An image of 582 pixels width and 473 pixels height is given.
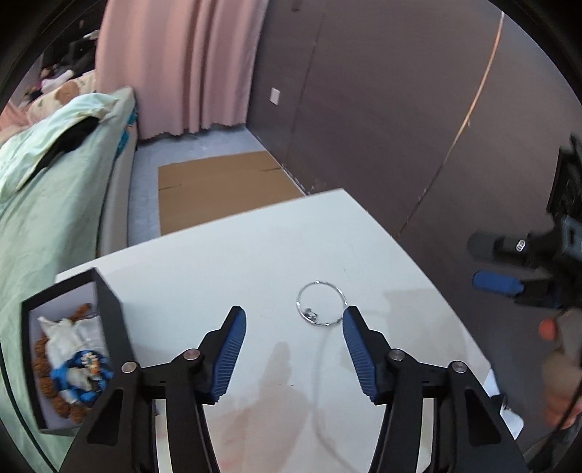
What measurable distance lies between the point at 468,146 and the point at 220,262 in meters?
0.592

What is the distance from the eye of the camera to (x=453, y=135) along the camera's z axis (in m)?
0.398

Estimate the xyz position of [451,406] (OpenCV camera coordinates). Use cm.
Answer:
(5.1, 4.9, 4.5)

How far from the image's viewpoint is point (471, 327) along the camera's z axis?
0.465 metres

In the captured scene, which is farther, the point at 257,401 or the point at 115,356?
the point at 257,401

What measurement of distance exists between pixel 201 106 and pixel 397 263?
58.91 inches

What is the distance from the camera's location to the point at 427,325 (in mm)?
215

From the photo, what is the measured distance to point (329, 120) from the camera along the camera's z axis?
770 mm

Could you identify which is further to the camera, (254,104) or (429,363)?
(254,104)

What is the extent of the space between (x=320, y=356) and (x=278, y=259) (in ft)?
0.355

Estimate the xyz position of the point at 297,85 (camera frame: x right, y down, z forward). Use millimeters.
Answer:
(21, -804, 856)

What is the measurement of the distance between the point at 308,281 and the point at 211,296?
9.8cm

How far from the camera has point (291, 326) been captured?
19.4 cm

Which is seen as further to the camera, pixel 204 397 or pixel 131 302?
pixel 131 302

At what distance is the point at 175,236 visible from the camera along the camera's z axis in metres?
0.229

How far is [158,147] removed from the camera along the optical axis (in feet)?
3.759

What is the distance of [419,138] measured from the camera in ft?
1.607

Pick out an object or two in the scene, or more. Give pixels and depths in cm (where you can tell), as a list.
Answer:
- thin silver bracelet [321, 303]
- white bench [225, 261]: 22.3 cm
- black jewelry box [73, 348]
- green bed [44, 218]
